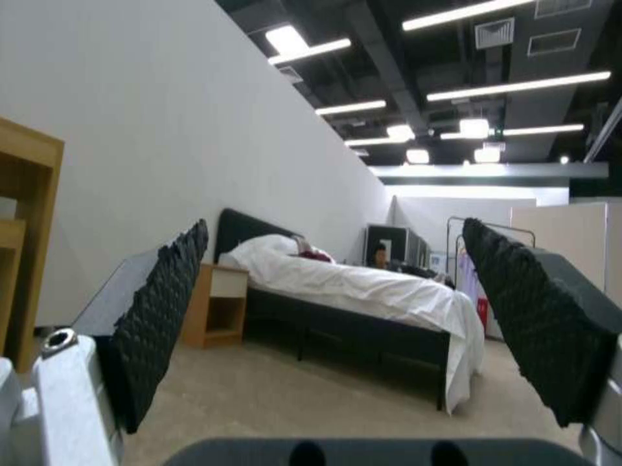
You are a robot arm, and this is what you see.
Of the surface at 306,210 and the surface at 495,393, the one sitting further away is the surface at 306,210.
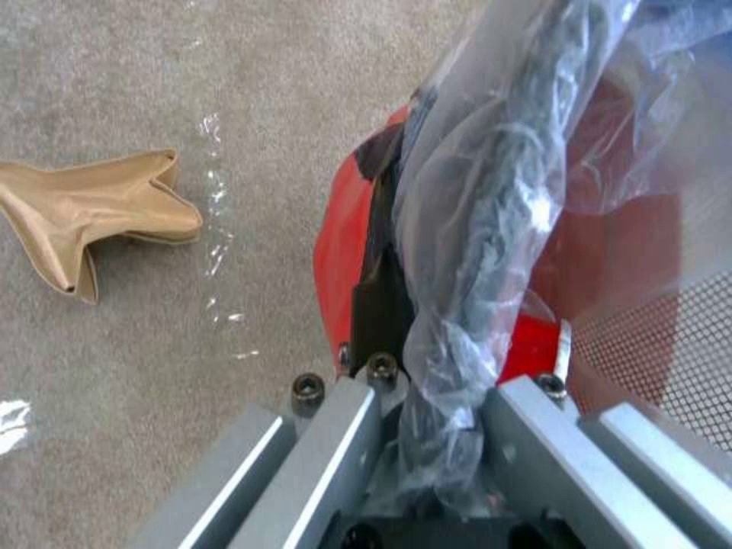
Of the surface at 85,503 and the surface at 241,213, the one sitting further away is the surface at 241,213.
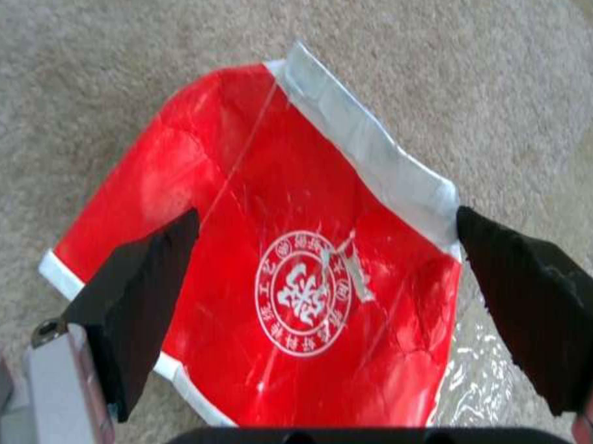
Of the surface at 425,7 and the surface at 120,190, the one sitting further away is the surface at 425,7.
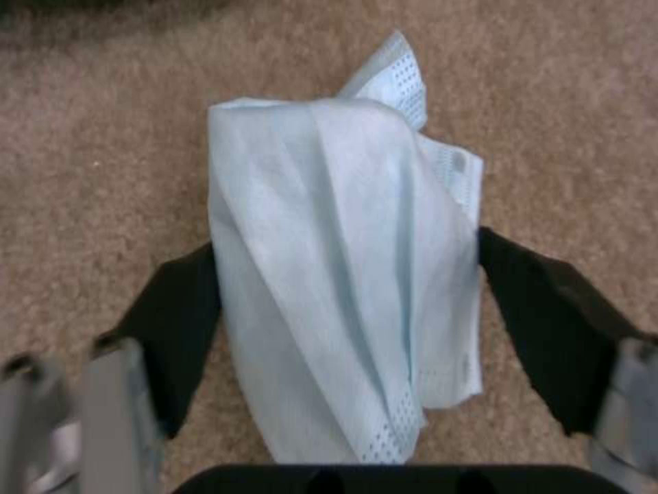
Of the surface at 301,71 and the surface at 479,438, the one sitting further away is the surface at 301,71.
